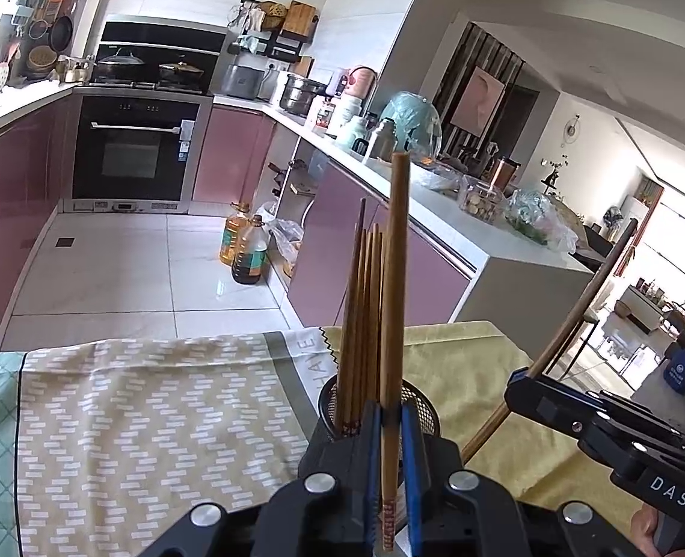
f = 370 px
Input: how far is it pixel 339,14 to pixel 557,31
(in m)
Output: About 1.77 meters
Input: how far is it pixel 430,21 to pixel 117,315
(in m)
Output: About 2.01 meters
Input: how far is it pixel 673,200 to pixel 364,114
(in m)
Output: About 6.62 meters
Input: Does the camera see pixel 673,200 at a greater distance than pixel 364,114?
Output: Yes
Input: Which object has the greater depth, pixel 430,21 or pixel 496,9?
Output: Pixel 496,9
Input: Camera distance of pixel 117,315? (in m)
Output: About 1.36 meters
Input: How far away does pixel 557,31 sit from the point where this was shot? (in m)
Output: About 2.18 meters
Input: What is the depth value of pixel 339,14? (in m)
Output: About 2.10 meters
